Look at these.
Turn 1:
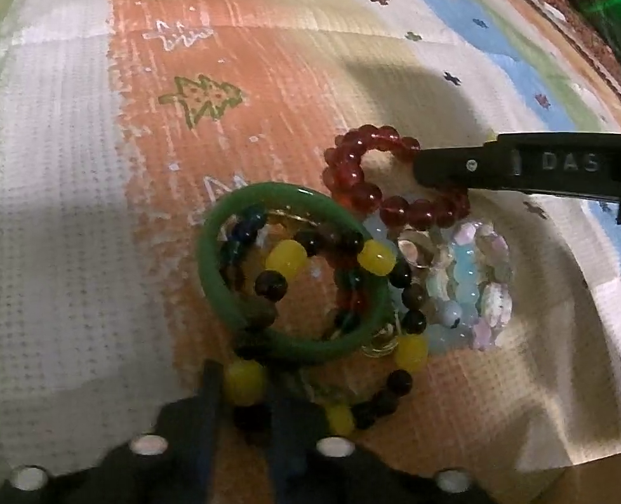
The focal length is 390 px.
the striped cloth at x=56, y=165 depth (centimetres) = 14
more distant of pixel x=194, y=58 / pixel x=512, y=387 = pixel x=194, y=58
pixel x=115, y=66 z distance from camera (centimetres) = 17
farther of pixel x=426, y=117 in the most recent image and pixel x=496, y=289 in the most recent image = pixel x=426, y=117 in the most recent image
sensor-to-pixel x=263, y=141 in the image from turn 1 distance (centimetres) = 17
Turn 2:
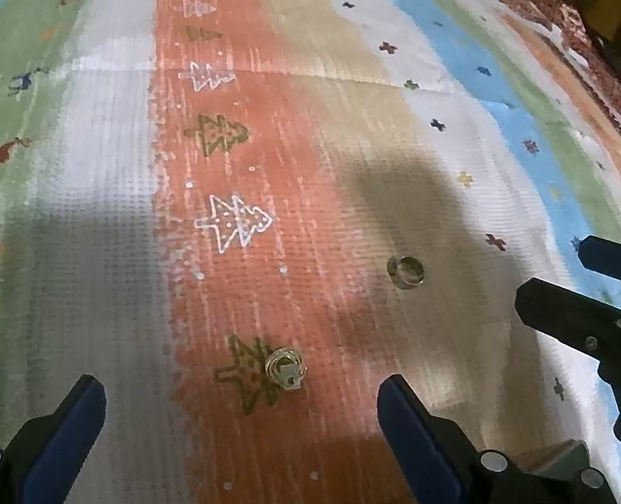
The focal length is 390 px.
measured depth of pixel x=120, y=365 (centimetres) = 15
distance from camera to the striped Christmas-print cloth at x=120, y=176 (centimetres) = 20
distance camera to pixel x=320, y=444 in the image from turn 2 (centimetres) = 17
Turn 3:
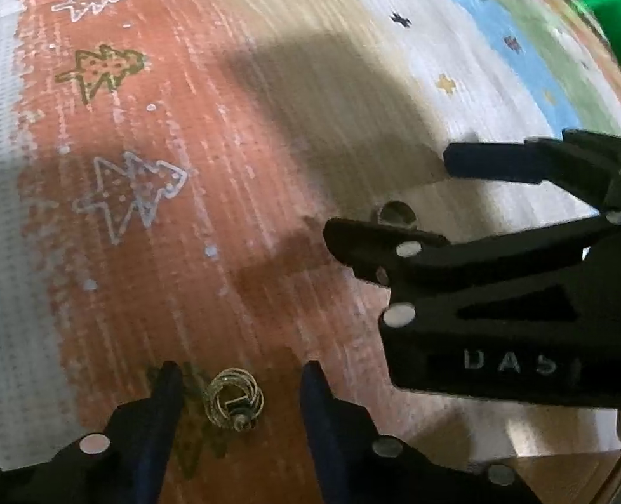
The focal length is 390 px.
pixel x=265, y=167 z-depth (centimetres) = 15
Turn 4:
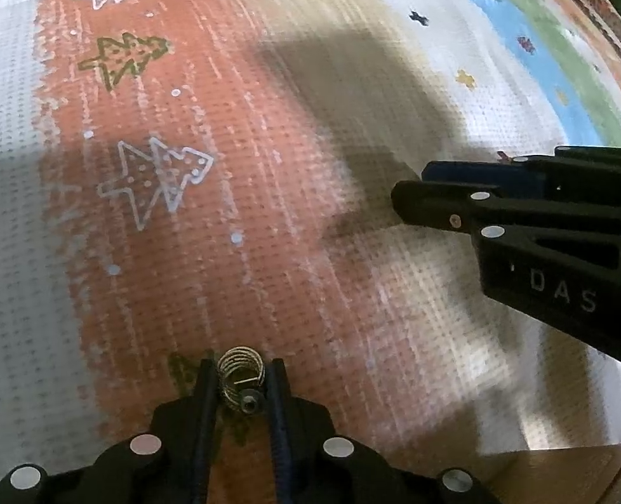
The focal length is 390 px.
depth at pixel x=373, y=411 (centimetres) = 13
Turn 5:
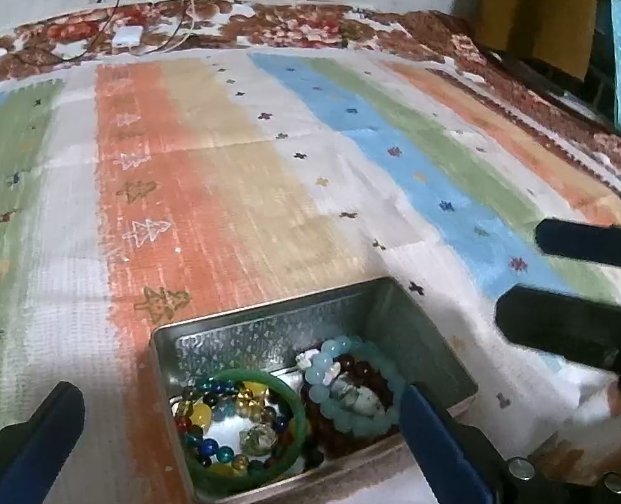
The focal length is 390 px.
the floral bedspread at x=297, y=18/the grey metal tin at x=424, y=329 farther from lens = floral bedspread
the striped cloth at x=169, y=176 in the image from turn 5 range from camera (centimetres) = 39
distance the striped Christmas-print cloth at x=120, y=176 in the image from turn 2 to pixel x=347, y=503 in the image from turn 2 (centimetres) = 21
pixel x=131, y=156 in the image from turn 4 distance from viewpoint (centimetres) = 13
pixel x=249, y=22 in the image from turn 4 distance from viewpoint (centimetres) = 18
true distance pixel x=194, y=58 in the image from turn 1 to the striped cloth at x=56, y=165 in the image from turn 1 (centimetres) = 10
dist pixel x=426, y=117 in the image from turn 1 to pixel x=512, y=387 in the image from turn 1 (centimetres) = 16
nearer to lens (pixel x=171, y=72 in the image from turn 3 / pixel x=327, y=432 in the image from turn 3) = pixel x=327, y=432 in the image from turn 3
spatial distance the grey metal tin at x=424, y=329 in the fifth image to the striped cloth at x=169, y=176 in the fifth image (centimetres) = 30
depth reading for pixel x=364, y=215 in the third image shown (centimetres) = 16
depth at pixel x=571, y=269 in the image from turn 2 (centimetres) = 29
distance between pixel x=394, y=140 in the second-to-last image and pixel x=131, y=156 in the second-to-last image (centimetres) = 12
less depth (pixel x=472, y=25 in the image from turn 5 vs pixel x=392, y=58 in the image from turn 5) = pixel x=392, y=58 in the image from turn 5
